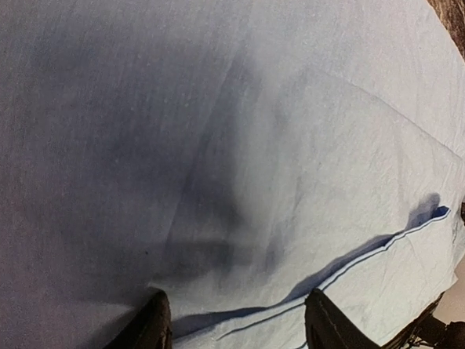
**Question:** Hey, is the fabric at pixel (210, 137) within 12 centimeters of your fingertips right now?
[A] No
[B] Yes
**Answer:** B

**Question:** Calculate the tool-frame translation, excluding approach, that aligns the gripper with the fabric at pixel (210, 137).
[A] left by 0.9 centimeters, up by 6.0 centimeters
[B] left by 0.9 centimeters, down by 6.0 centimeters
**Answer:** A

